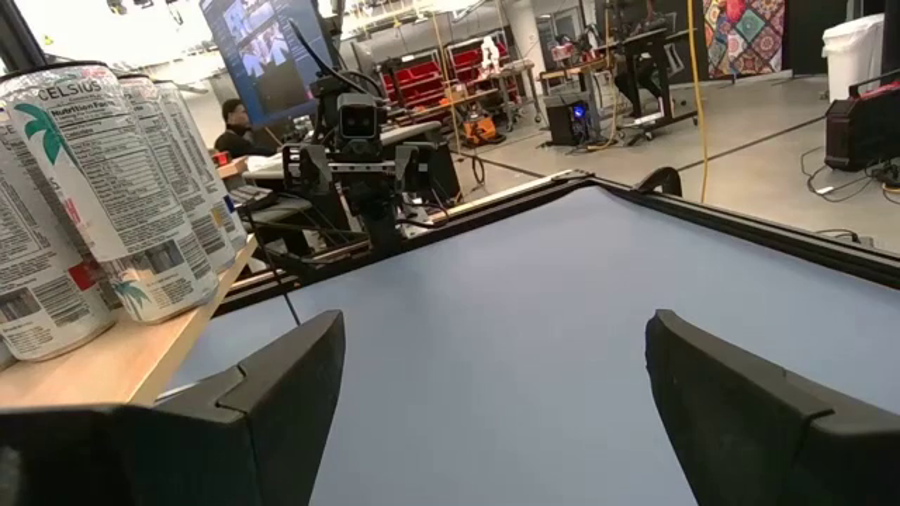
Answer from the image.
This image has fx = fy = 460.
### If the end effector wanted to touch the large can @ (73, 117), how should it shift along each of its own axes? Round it.
left: 0.22 m, up: 0.04 m, forward: 0.16 m

